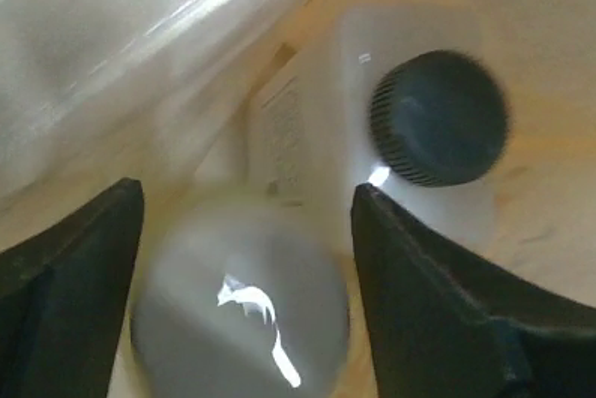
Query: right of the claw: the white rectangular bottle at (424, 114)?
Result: yes
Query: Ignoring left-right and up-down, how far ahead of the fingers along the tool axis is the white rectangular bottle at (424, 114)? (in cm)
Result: ~1.6 centimetres
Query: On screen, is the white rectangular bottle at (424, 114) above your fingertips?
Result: yes
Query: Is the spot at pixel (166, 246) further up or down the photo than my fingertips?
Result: down
